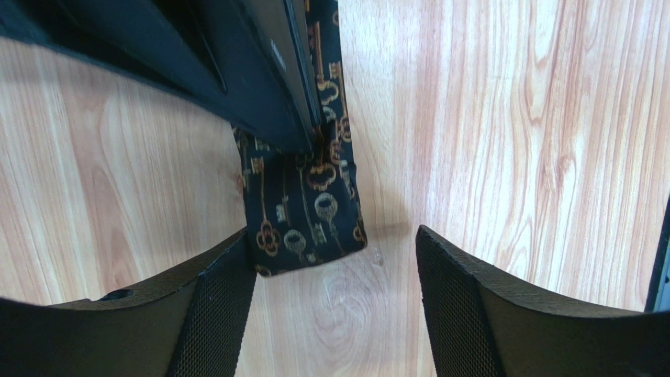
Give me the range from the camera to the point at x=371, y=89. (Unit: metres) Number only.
0.143
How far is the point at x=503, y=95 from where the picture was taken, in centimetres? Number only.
14.8
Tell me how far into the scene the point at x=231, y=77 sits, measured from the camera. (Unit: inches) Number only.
3.8
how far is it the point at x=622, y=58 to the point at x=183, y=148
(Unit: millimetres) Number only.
195
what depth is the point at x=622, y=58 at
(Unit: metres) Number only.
0.148
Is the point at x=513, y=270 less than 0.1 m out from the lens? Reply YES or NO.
NO
